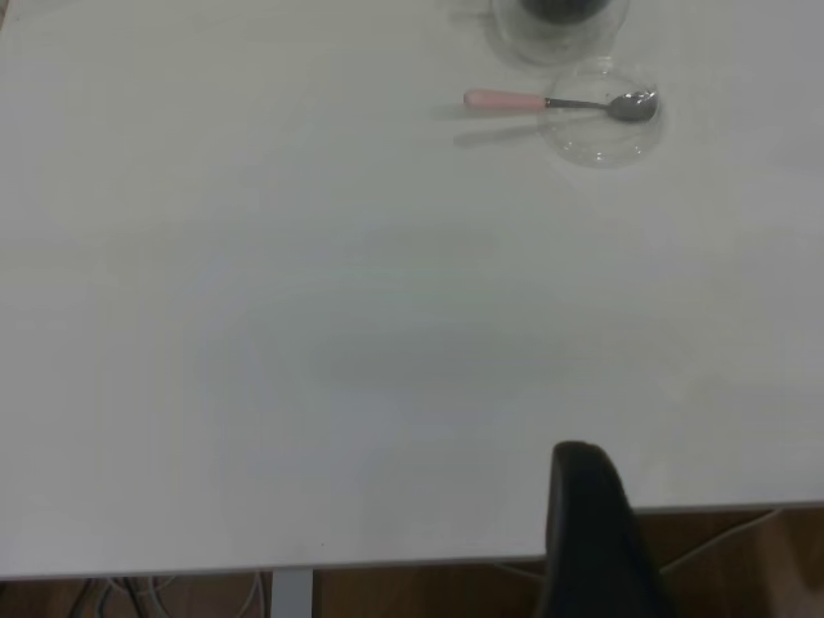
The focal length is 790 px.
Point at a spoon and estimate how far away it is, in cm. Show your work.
Location: (636, 106)
Opposite edges: (465, 104), (657, 107)
Span in the image = sqrt((657 - 465)^2 + (107 - 104)^2) = 192 px
True span: about 13.7 cm
Depth = focal length * true span / span in the image = 790 * 13.7 / 192 = 56.4 cm
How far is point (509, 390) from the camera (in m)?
0.485
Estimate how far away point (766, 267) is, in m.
0.517
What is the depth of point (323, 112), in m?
0.579
